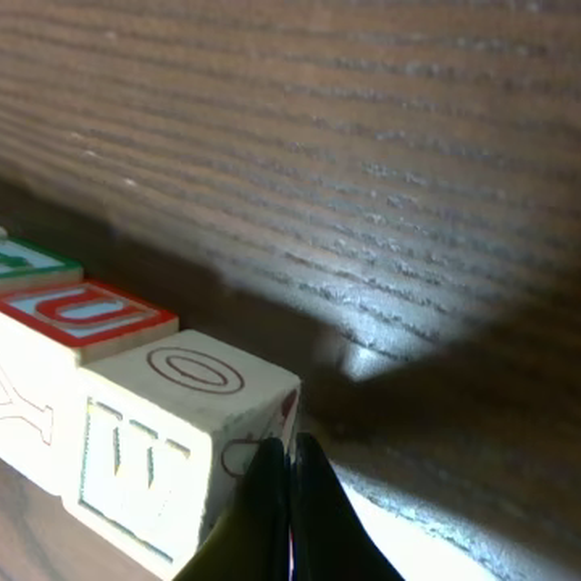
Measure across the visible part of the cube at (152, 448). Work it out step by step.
Real size ~ 3.9 cm
Endpoints: (96, 529), (226, 345)
Size in pixels = sqrt((226 - 96)**2 + (529 - 345)**2) = 225 px
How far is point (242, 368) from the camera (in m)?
0.099
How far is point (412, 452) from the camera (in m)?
0.093
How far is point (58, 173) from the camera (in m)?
0.125
